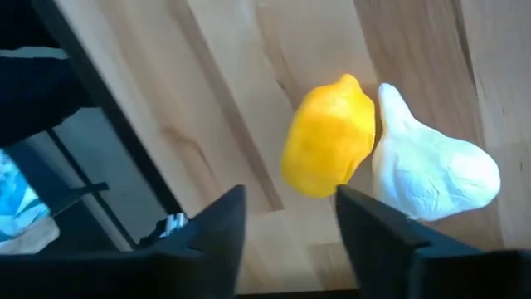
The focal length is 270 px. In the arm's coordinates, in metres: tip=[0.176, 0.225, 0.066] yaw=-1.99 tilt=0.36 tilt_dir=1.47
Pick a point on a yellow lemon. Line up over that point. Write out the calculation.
Yellow lemon: at (329, 137)
Where the gripper would land: (312, 162)
Offset right in the image ≈ 0.007 m
Offset up in the image ≈ 0.014 m
Image right, in the arm's axes = (cos(yaw), sin(yaw)) = (cos(-1.99), sin(-1.99)) = (-0.407, -0.913)
Image up, in the arm's axes = (-sin(yaw), cos(yaw)) = (0.913, -0.407)
Move = offset right × image right + offset up × image up = 0.007 × (-0.407, -0.913) + 0.014 × (0.913, -0.407) = (0.010, -0.012) m
New position = tip + move = (0.176, 0.225) + (0.010, -0.012) = (0.186, 0.213) m
Distance to move = √(0.010² + (-0.012)²) = 0.016 m
Lined up to begin with (within 0.02 m)? 0.016 < 0.02, so yes
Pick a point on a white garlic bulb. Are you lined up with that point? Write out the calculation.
White garlic bulb: at (431, 167)
Where the gripper would land: (312, 162)
Offset right in the image ≈ 0.051 m
Offset up in the image ≈ 0.009 m
Image right, in the arm's axes = (cos(yaw), sin(yaw)) = (cos(-1.99), sin(-1.99)) = (-0.407, -0.913)
Image up, in the arm's axes = (-sin(yaw), cos(yaw)) = (0.913, -0.407)
Move = offset right × image right + offset up × image up = 0.051 × (-0.407, -0.913) + 0.009 × (0.913, -0.407) = (-0.013, -0.050) m
New position = tip + move = (0.176, 0.225) + (-0.013, -0.050) = (0.163, 0.175) m
Distance to move = √((-0.013)² + (-0.050)²) = 0.052 m
Lined up (within 0.02 m)? 0.052 ≥ 0.02, so no
